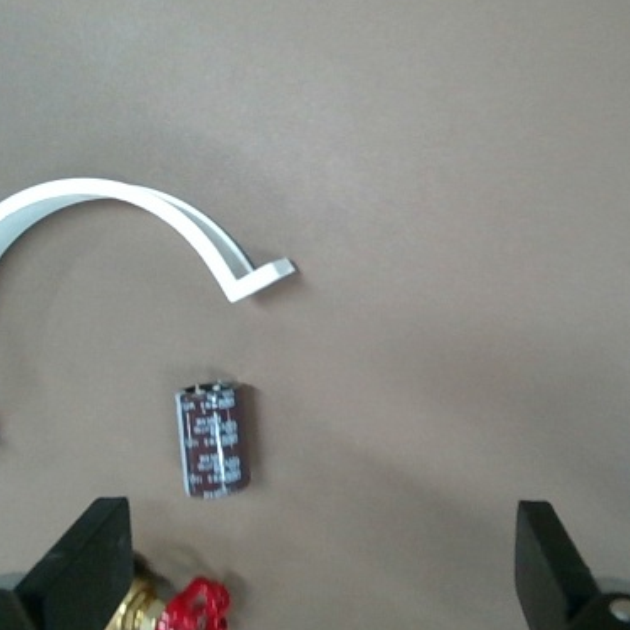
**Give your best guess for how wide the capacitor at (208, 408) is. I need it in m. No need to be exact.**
~0.03 m

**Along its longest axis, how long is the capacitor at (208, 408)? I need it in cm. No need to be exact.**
~5 cm

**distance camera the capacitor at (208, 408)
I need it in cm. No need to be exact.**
~29 cm

